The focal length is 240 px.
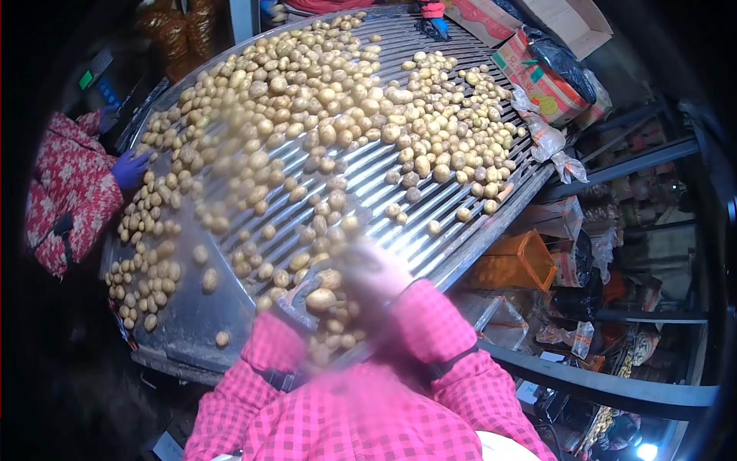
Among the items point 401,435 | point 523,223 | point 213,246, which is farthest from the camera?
point 523,223

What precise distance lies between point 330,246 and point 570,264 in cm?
163.2

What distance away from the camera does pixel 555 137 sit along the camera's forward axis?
65.5 centimetres

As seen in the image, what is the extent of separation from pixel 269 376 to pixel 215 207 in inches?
15.88

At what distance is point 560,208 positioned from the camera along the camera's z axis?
1.205 meters

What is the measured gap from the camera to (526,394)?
107.8cm

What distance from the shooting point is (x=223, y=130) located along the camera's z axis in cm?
45.7

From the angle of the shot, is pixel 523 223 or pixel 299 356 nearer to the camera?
pixel 299 356

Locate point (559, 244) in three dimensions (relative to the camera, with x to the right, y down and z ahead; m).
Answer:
(1.314, -0.091, 1.418)

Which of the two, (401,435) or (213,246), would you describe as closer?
(401,435)

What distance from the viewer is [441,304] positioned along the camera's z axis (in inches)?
14.66

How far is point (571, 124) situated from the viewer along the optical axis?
0.761 metres

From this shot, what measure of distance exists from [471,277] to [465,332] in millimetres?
1115

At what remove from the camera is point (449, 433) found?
163mm

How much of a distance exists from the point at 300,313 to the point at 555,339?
1.891m

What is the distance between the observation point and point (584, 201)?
179.9 centimetres

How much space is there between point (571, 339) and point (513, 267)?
0.752 meters

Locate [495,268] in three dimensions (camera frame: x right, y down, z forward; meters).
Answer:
(0.692, 0.075, 1.350)

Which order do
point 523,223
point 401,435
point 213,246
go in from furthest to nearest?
point 523,223
point 213,246
point 401,435

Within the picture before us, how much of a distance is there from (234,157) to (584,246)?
77.87 inches

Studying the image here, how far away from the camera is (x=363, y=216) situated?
544 millimetres

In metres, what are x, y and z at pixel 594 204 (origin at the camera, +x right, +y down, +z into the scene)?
(2.229, -0.552, 1.710)
